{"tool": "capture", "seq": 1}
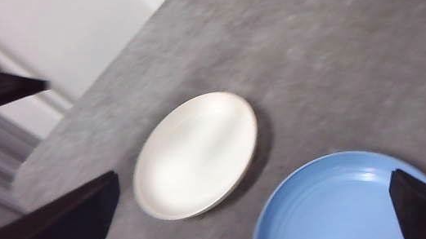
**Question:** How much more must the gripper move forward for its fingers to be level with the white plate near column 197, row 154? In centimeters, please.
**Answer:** 36.6 centimetres

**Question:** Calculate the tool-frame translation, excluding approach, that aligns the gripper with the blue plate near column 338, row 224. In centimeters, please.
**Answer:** 8.6 centimetres to the right, 19.0 centimetres down

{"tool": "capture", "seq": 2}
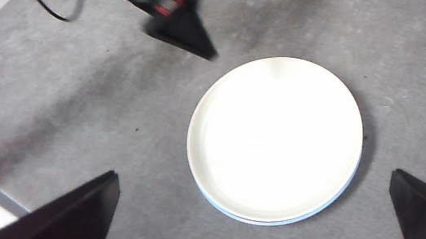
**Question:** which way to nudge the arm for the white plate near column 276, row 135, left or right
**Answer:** Right

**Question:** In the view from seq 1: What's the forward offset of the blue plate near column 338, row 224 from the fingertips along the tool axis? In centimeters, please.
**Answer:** 20.0 centimetres

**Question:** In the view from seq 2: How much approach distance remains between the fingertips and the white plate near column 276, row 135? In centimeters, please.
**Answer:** 29.5 centimetres

